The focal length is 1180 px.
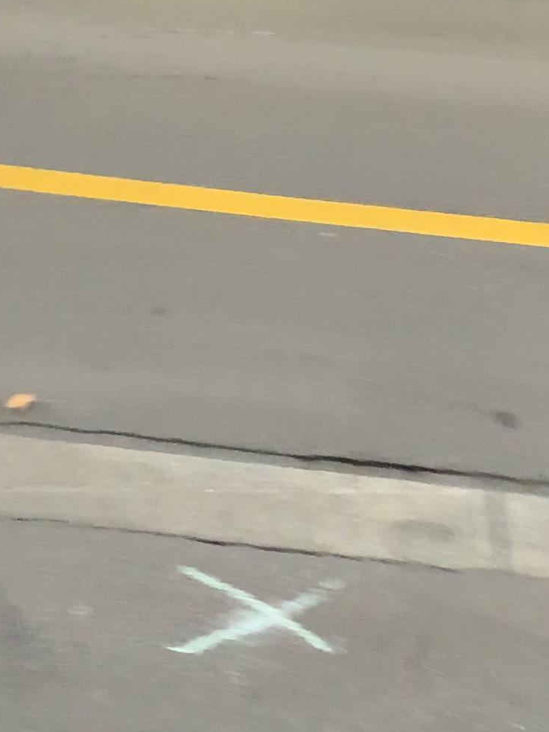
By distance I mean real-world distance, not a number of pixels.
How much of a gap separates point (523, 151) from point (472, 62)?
2.82 ft

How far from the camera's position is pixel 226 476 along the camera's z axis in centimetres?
227

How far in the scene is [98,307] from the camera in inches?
115

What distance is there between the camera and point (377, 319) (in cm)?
294

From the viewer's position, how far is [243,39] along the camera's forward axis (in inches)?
184

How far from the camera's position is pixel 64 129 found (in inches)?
150

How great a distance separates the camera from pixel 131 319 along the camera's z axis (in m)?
2.88

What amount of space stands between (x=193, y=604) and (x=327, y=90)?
107 inches

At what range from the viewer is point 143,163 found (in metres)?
3.63

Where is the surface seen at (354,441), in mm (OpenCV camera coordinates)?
(171, 161, 2517)

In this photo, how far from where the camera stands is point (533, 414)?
8.69ft

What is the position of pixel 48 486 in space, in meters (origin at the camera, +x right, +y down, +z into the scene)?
(-0.41, 0.22, 2.19)

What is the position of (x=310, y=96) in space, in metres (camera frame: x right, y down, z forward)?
(0.13, -0.97, 4.20)

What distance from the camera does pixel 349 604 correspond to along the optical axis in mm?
1976
